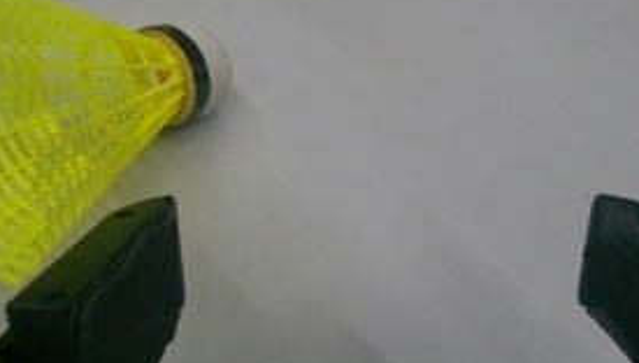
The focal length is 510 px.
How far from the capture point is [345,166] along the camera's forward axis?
0.160m

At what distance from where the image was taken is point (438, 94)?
0.194 metres

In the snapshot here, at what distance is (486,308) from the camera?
14.2cm

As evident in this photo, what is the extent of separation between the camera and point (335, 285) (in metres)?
0.135

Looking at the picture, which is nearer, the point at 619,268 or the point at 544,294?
the point at 619,268

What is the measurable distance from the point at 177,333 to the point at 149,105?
0.055m

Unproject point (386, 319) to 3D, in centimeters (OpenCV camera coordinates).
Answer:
(1.8, 3.6, 13.2)

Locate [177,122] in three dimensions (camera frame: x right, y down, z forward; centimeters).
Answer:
(-3.8, -1.6, 13.9)

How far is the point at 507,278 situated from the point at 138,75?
11.7 centimetres

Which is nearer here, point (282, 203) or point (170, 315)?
point (170, 315)

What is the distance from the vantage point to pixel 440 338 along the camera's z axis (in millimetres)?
133

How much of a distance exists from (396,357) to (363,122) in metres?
0.081

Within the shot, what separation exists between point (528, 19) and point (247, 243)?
19.1 centimetres

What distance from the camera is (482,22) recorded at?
9.22 inches

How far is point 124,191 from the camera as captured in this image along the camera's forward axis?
0.136m

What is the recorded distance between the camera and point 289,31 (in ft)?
0.635

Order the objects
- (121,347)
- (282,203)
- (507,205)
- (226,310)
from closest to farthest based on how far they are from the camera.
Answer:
(121,347) → (226,310) → (282,203) → (507,205)
